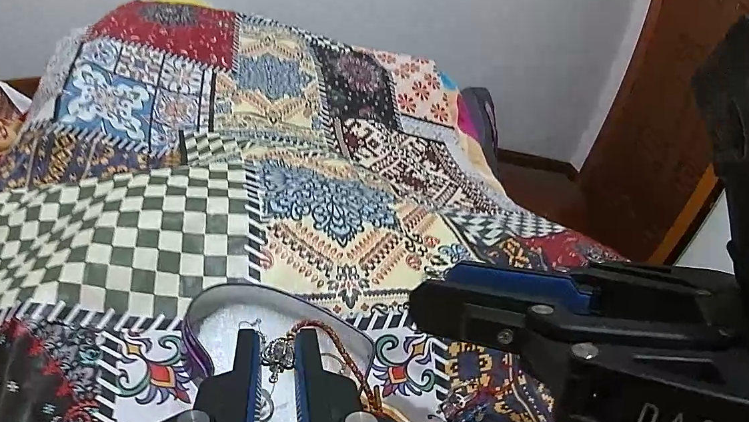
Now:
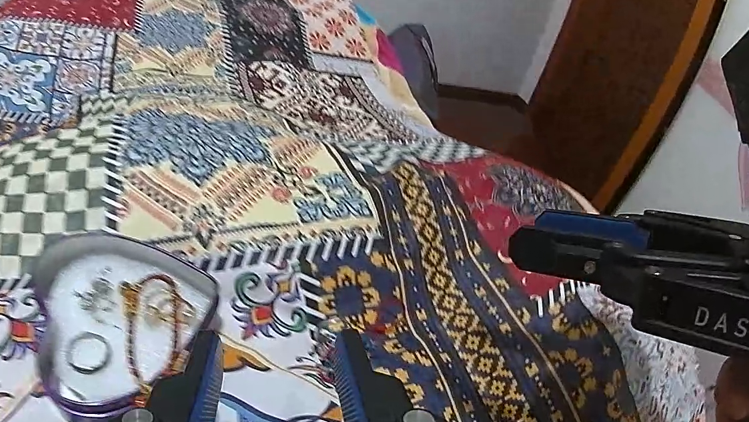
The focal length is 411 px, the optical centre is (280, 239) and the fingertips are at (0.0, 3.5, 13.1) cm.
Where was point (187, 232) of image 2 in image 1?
[332, 291]
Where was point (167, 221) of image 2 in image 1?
[311, 277]
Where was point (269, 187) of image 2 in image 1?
[404, 254]
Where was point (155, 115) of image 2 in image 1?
[283, 167]
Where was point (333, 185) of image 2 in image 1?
[455, 256]
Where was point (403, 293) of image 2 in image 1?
[510, 360]
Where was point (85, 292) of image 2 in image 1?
[232, 341]
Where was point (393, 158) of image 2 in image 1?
[496, 232]
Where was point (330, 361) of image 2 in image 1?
[455, 419]
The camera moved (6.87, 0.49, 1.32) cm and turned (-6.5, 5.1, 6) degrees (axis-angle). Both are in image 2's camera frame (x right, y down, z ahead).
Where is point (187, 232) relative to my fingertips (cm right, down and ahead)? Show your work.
Same point in image 1: (332, 291)
Lens distortion: small
With the camera's turn undone = (332, 291) rotated by (6.5, -5.1, -6) degrees = (298, 240)
Shift in x = 298 − 187 = 111 px
Pixels from centre = 298 − 280 = 18 px
Depth = (focal length × move right − pixels from centre × move ahead) / shift = (411 × 6.87 − 18 × 1.32) / 111 = (2823.57 − 23.76) / 111 = 2799.81 / 111 = 25.2 cm
Right of the camera = (x − centre x) × depth / focal length = (187 − 280) × 25.2 / 411 = -5.7 cm
Down from the camera = (y − centre y) × depth / focal length = (232 − 239) × 25.2 / 411 = -0.4 cm
Offset = (right, down, depth) − fingertips = (-5.7, -0.4, 25.2) − (0.0, 3.5, 13.1) = (-5.7, -3.9, 12.1) cm
Between the fingers? no
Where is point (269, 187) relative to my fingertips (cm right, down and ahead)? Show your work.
Same point in image 1: (404, 254)
Lens distortion: small
With the camera's turn undone = (404, 254) rotated by (6.5, -5.1, -6) degrees = (364, 197)
Shift in x = 364 − 269 = 95 px
Pixels from centre = 364 − 280 = 84 px
Depth = (focal length × move right − pixels from centre × move ahead) / shift = (411 × 6.87 − 84 × 1.32) / 95 = (2823.57 − 110.88) / 95 = 2712.69 / 95 = 28.6 cm
Right of the camera = (x − centre x) × depth / focal length = (269 − 280) × 28.6 / 411 = -0.8 cm
Down from the camera = (y − centre y) × depth / focal length = (187 − 239) × 28.6 / 411 = -3.6 cm
Offset = (right, down, depth) − fingertips = (-0.8, -3.6, 28.6) − (0.0, 3.5, 13.1) = (-0.8, -7.1, 15.5) cm
Between the fingers? no
